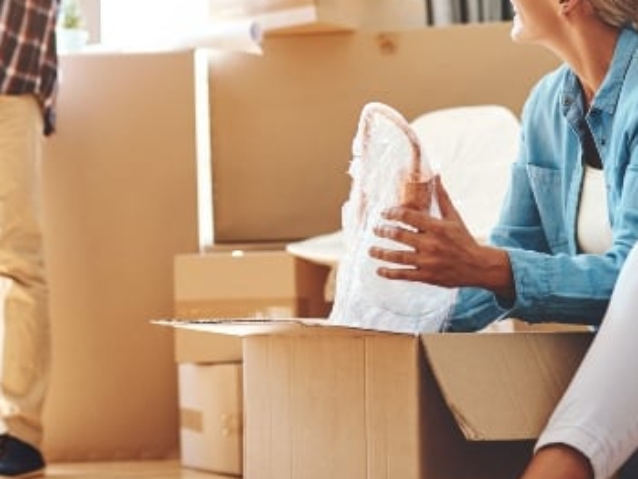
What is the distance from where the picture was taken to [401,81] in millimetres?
3212

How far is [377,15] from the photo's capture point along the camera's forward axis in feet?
10.7

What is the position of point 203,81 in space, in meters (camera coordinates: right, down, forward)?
(-0.26, -0.35, 3.28)

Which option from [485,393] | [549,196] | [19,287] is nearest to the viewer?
[485,393]

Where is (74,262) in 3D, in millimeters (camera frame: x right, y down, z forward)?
(-516, 49, 3094)

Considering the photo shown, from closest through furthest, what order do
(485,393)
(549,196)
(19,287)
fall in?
(485,393), (549,196), (19,287)

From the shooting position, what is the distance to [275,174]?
318 cm

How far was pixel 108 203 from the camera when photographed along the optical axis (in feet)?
10.2

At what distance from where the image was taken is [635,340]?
57.5 inches

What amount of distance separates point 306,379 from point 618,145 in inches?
17.7

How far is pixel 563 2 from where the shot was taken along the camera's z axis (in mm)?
1705

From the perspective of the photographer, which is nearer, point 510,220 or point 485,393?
point 485,393

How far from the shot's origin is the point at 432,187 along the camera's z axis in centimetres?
158

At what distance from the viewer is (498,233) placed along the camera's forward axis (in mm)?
1854

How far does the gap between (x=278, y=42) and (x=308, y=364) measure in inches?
60.7

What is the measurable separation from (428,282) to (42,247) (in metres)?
1.53

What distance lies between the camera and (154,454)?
3.12 metres

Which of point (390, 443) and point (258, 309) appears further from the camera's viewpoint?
point (258, 309)

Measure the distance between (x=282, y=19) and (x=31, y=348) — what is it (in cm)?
87

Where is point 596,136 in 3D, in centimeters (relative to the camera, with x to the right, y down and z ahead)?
(31, -12, 172)

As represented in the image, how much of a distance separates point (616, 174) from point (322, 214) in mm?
1528

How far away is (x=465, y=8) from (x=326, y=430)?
2298 millimetres

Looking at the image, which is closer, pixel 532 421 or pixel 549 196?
pixel 532 421
